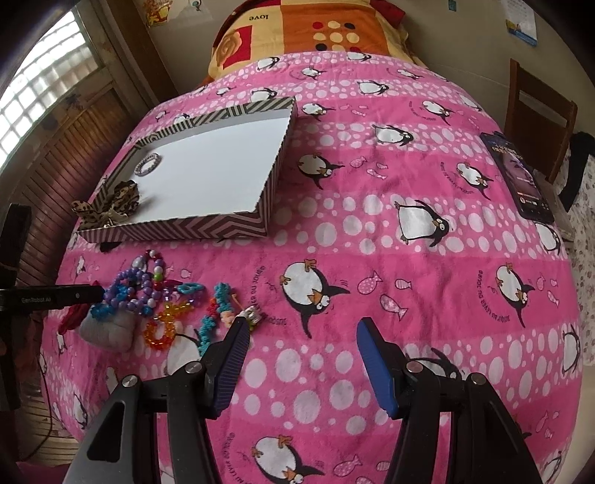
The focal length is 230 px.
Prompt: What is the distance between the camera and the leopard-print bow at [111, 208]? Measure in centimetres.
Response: 24.6 centimeters

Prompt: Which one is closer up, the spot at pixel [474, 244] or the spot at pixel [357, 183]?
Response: the spot at pixel [474, 244]

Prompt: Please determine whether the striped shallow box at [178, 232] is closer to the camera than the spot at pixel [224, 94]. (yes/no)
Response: yes

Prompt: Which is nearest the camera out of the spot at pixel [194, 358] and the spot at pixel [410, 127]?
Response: the spot at pixel [194, 358]

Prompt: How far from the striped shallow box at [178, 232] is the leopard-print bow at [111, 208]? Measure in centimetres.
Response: 17.2 centimeters

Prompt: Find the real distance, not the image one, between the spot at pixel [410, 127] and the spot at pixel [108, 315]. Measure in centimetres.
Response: 42.1 centimeters

